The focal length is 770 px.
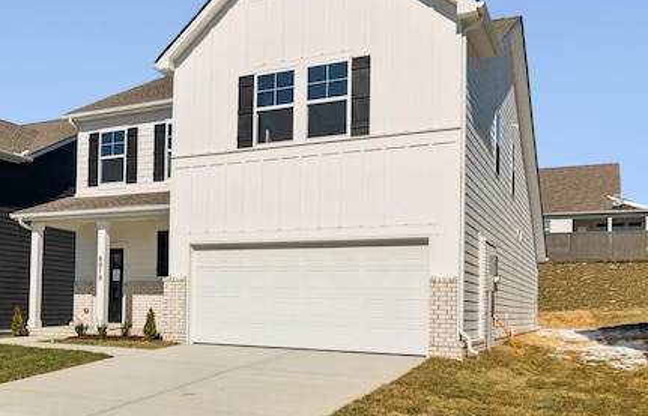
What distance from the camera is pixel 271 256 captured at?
52.8 ft

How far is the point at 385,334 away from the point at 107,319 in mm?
8573

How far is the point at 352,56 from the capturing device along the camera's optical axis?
15431 millimetres

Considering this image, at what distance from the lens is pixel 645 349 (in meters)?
17.4

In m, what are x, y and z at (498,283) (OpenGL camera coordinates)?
(4.13, -1.77, -18.59)

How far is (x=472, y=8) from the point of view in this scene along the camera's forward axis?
1421 centimetres

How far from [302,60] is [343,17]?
4.04ft

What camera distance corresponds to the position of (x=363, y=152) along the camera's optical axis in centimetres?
1513

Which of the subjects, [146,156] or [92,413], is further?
[146,156]

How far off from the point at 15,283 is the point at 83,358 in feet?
32.8

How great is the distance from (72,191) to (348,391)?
16889 mm

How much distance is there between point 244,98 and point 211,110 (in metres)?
0.91

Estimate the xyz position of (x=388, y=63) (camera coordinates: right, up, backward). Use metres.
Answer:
(1.27, 2.84, -15.08)

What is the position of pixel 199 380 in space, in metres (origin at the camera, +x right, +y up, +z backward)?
(-1.93, -2.66, -11.89)

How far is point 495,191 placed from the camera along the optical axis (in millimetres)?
18578

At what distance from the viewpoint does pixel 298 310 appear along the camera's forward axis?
15.7m

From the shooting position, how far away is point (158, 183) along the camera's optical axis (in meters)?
20.7

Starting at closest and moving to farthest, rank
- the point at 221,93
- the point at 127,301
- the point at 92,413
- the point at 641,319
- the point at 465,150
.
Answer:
the point at 92,413
the point at 465,150
the point at 221,93
the point at 127,301
the point at 641,319

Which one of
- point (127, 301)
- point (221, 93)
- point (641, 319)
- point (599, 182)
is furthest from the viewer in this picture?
point (599, 182)

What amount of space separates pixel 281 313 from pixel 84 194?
8.95 meters

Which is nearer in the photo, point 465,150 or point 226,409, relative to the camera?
point 226,409

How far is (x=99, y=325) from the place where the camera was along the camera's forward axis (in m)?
19.0

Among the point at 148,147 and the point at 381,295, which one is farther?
the point at 148,147
